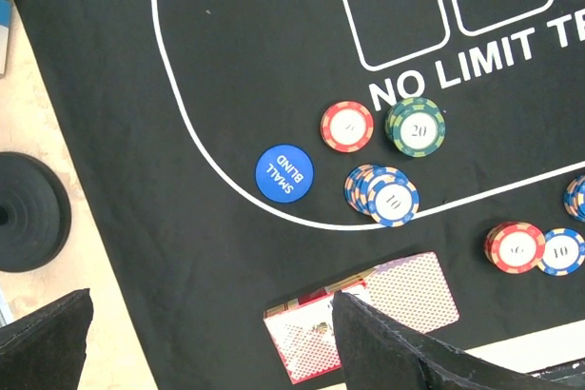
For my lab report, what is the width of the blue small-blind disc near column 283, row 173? It measures about 0.049 m.
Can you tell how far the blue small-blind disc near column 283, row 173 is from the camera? Close to 0.346 m.
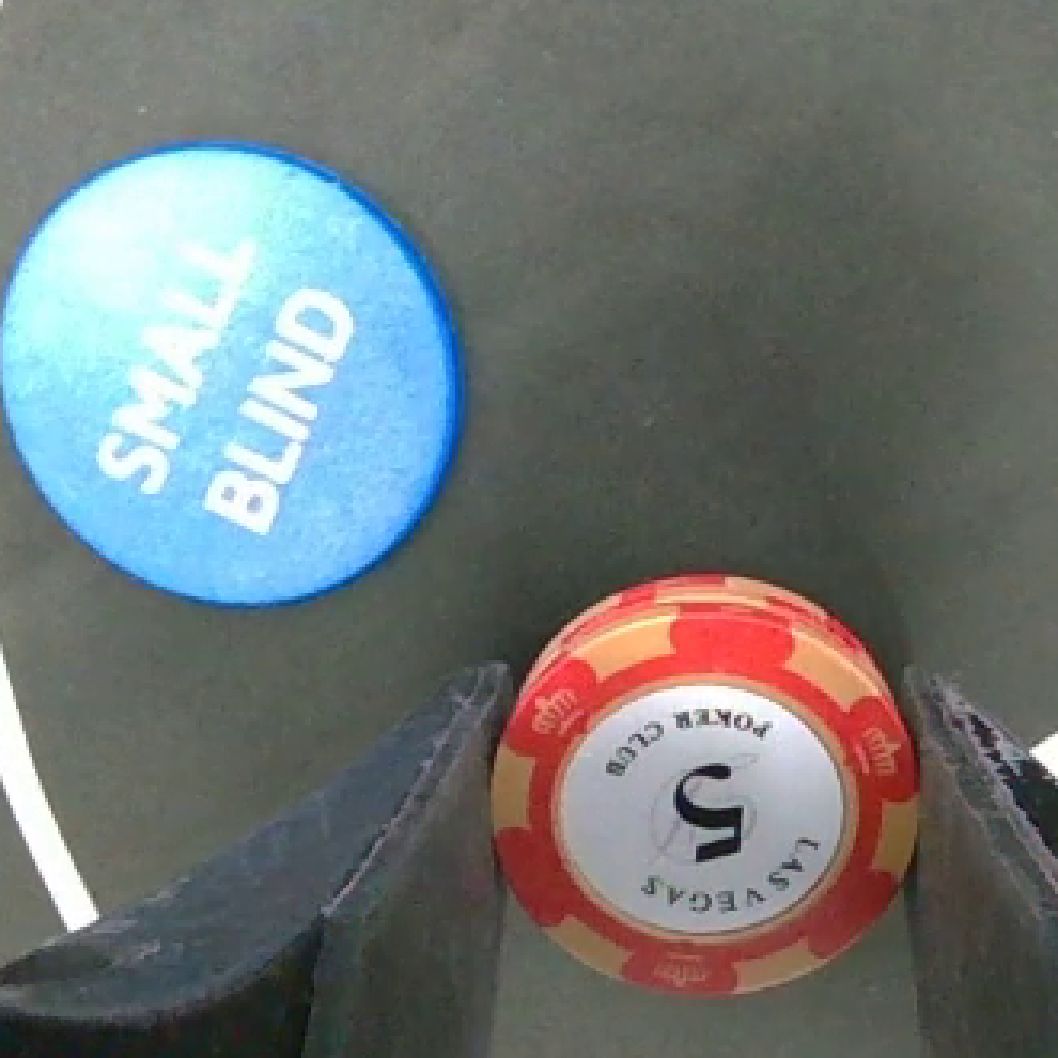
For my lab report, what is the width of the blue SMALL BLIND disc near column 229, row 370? It measures about 0.049 m.
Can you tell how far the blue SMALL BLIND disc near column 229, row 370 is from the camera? Close to 0.146 m.
